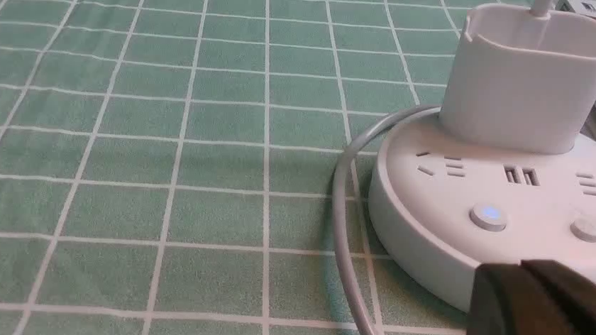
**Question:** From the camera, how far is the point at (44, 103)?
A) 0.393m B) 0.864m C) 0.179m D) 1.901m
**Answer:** A

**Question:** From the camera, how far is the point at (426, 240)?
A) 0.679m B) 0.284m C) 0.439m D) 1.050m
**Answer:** B

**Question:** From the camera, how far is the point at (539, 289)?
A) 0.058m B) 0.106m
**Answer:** B

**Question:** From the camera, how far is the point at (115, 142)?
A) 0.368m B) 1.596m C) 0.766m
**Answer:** A

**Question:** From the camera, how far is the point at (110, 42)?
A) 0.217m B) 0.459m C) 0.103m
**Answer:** B

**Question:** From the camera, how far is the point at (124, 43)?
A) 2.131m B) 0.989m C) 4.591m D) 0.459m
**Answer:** D

